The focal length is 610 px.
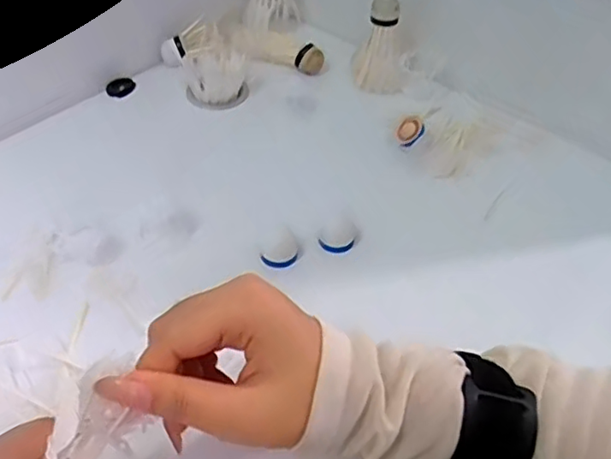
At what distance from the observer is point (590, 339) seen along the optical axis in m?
0.55

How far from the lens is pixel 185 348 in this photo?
26.6 centimetres

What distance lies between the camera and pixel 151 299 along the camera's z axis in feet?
1.33

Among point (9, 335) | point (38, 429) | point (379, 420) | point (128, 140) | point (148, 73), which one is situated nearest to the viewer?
point (38, 429)

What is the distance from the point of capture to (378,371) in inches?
11.12

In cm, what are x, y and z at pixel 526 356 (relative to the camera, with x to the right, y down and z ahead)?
(11.1, 6.4, 30.5)

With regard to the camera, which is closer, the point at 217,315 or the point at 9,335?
the point at 217,315

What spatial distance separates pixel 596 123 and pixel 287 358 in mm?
388

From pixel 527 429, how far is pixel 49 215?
348mm

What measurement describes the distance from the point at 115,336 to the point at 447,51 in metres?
0.40

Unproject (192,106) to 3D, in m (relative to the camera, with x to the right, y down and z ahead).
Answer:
(-0.102, -0.110, 0.548)

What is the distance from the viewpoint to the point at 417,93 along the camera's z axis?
0.59m

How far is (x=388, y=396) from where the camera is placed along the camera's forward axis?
0.28m

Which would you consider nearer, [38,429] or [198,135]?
[38,429]

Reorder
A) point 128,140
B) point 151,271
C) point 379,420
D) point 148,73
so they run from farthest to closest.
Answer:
point 148,73
point 128,140
point 151,271
point 379,420

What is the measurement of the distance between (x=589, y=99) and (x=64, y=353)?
45.2cm

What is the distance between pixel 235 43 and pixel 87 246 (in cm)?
30.0

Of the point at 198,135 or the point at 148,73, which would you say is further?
the point at 148,73

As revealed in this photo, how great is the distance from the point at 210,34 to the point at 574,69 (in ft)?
1.11

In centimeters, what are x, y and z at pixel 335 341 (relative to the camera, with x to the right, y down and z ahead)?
(1.4, 5.3, 28.9)

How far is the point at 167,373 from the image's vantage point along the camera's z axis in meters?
0.26

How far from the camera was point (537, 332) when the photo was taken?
56.7cm

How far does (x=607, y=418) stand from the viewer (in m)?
0.29
